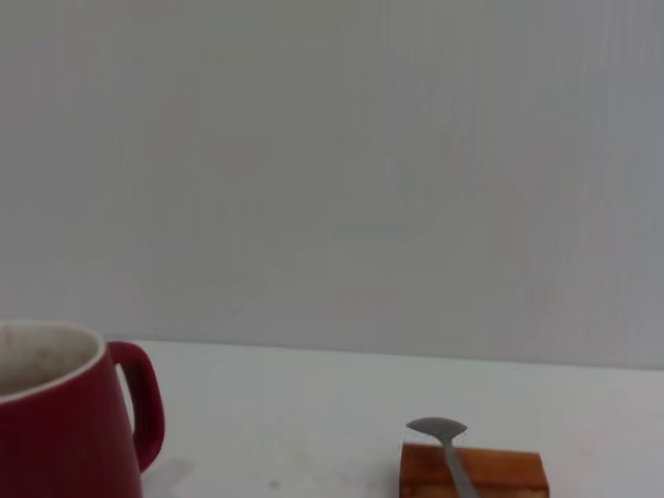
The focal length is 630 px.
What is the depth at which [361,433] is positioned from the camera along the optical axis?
0.340 metres

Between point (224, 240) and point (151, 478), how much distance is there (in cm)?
18.1

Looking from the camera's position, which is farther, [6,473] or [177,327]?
[177,327]

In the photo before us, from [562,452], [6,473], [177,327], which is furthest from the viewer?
[177,327]

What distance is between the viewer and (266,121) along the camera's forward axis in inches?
16.16

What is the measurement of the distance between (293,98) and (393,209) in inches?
3.82

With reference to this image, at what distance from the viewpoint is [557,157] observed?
15.39 inches

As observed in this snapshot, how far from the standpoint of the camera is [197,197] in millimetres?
433

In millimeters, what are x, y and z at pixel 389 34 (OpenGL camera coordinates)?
(31, 131, -383)

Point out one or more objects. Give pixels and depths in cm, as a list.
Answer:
- red cup (65, 416): 19.2 cm
- orange block (472, 472): 26.6 cm
- blue spoon (448, 449): 28.4 cm

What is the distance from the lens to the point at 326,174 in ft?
1.361

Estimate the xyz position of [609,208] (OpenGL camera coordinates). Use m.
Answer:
(0.169, 0.027, -0.395)

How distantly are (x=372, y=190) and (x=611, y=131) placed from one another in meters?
0.149

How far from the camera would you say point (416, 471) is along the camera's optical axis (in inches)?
10.59

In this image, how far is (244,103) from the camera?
0.409 meters

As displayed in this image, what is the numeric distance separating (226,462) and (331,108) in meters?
0.221

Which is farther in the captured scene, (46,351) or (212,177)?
(212,177)

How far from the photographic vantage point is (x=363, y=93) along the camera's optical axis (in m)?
0.396
